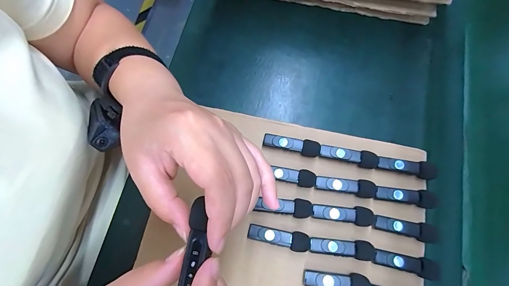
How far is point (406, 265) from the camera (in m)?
0.264
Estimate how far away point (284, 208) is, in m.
0.282
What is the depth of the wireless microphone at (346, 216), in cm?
28.6
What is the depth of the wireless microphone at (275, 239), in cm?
28.0
